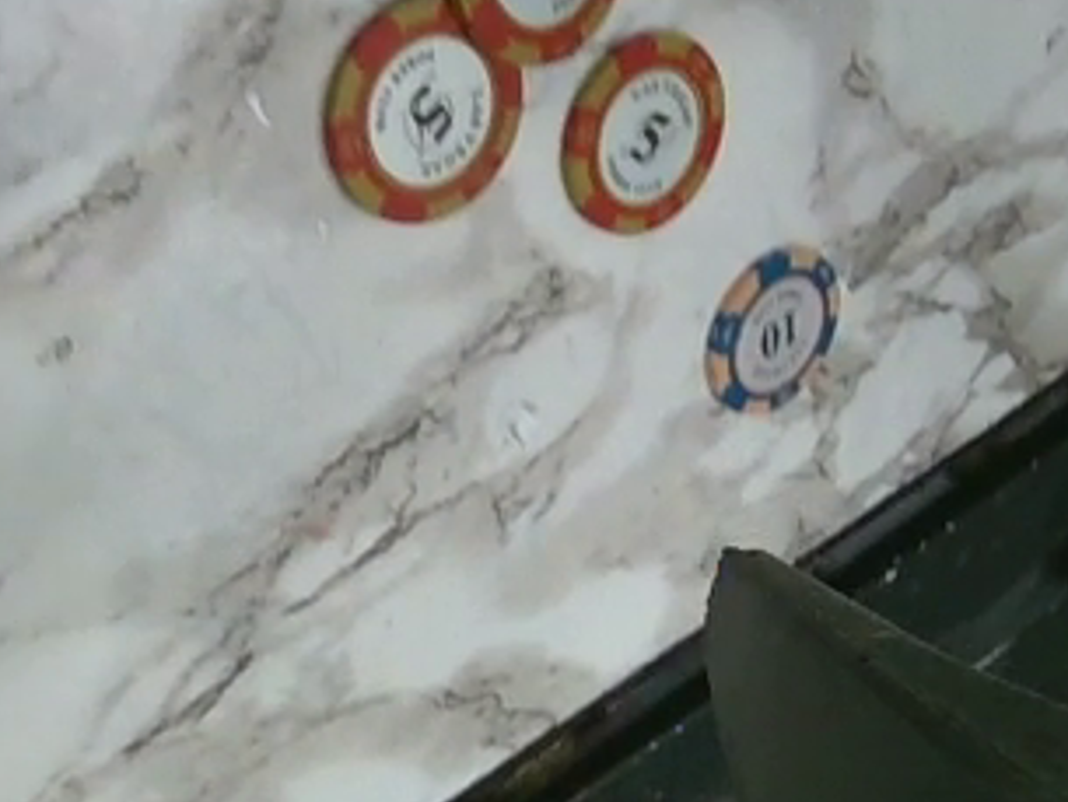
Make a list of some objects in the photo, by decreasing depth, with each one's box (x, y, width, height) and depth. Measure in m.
1. blue poker chip: [704, 245, 140, 168], 0.311 m
2. red poker chip: [560, 32, 168, 203], 0.268 m

